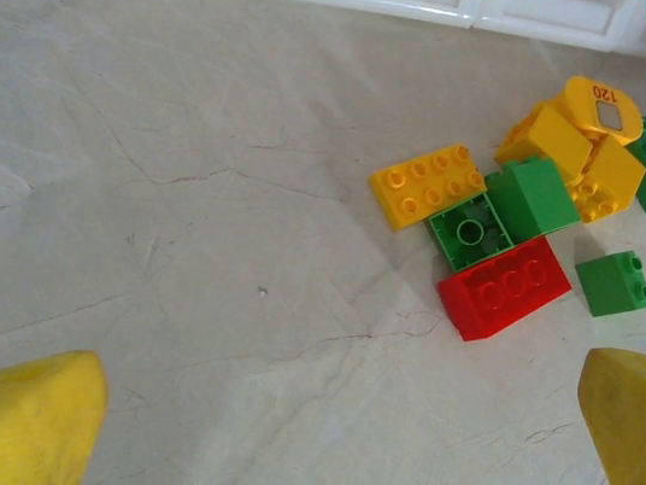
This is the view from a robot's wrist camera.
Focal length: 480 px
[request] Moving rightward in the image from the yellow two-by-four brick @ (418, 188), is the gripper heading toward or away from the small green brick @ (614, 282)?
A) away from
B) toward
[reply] B
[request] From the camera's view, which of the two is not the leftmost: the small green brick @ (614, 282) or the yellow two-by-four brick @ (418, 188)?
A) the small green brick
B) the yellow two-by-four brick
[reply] A
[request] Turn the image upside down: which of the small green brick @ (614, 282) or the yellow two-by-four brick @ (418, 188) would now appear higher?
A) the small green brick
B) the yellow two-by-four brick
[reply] A
